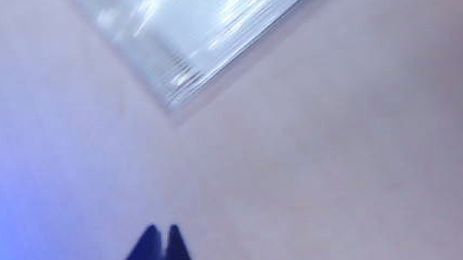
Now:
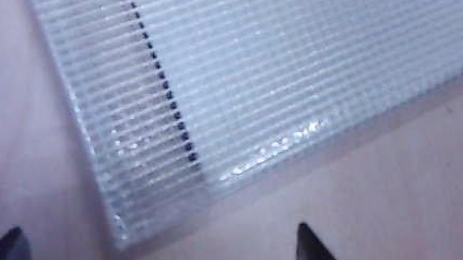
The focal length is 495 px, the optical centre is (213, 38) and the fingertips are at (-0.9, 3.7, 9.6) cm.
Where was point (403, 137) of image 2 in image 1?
[295, 34]
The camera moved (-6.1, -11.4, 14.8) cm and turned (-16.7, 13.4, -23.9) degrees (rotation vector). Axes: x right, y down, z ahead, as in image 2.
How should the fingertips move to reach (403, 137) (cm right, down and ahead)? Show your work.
Match in image 1: (295, 34)
Lens distortion: small
Without the rotation = (295, 34) rotated by (16.7, -13.4, 23.9) degrees = (207, -99)
Shift in y = -99 - 137 = -236 px
Pixels from centre = -99 - 38 = -137 px
Depth = (focal length * move down - pixels from centre * move ahead) / shift = (495 * (-11.4) - (-137) * 14.8) / (-236) = (-5643 - (-2027.6)) / (-236) = -3615.4 / (-236) = 15.3 cm
Right of the camera = (x - centre x) * depth / focal length = (403 - 213) * 15.3 / 495 = 5.9 cm
Down from the camera = (y - centre y) * depth / focal length = (137 - 38) * 15.3 / 495 = 3.1 cm
From the fingertips = (right, down, depth) - fingertips = (5.9, 3.1, 15.3) - (-0.9, 3.7, 9.6) = (6.8, -0.6, 5.7) cm
Between the fingers? no
